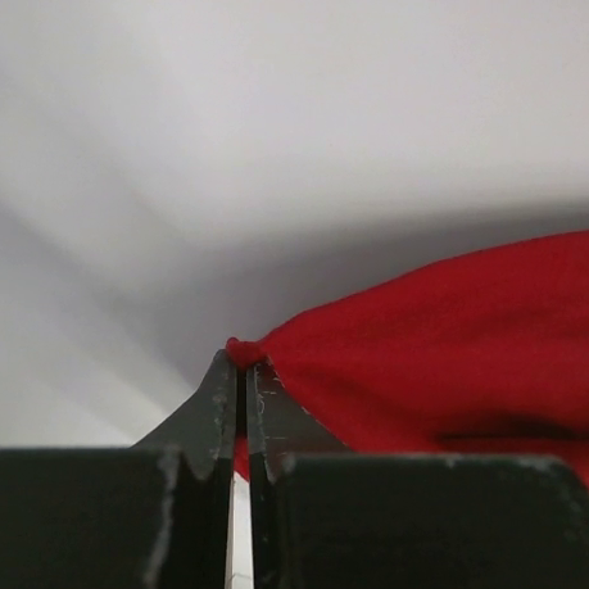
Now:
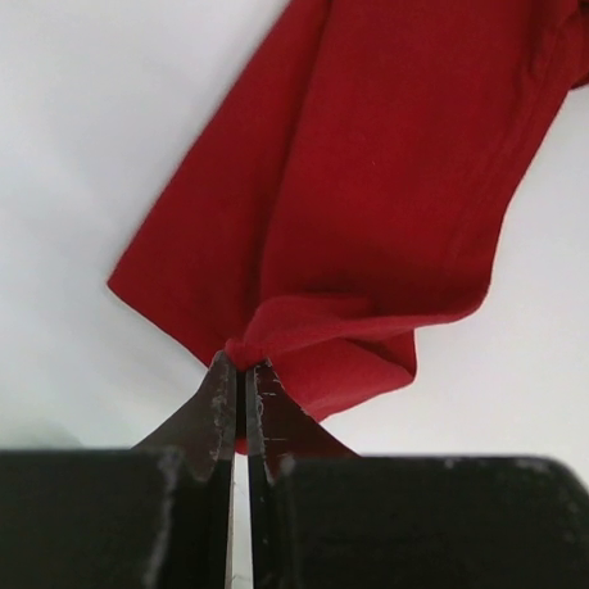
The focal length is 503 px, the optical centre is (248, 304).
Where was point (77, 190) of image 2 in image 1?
[62, 355]
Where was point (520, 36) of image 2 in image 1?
out of view
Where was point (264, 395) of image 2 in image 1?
on the gripper
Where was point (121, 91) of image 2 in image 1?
[160, 188]
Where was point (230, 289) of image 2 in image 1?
hidden
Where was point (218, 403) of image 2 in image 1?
on the gripper
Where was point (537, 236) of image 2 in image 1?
out of view
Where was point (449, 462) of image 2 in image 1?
on the gripper
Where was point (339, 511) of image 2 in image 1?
on the gripper
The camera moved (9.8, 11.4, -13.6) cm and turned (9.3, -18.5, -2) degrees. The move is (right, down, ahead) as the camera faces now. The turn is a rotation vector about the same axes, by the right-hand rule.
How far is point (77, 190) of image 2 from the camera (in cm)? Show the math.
Same point in image 1: (62, 355)
Lens distortion: small
Without the rotation = (62, 355) rotated by (-9.3, 18.5, 2) degrees = (227, 431)
Parallax in y = 431 − 190 = 241 px
Pixels from centre = 431 − 304 = 127 px
Depth = (focal length × move down − pixels from centre × move ahead) / parallax = (503 × 11.4 − 127 × (-13.6)) / 241 = (5734.2 − (-1727.2)) / 241 = 7461.4 / 241 = 31.0 cm
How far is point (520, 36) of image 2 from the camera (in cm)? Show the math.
Same point in image 1: out of view, so can't triangulate
Depth ≈ 25.1 cm
